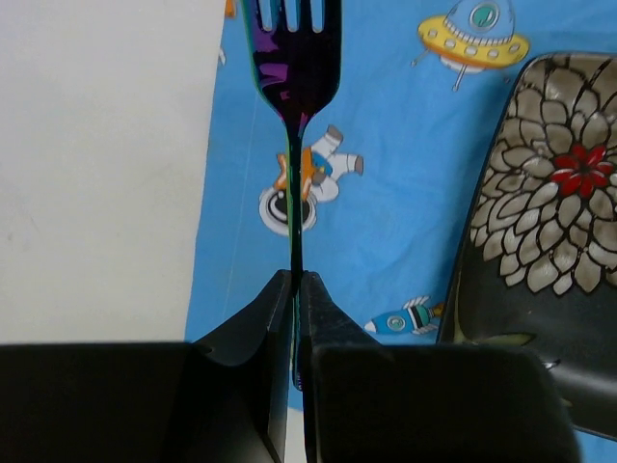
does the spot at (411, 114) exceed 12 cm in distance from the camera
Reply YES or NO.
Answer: YES.
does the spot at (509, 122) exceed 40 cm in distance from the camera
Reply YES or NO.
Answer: NO.
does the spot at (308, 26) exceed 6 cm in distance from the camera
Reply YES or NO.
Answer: YES.
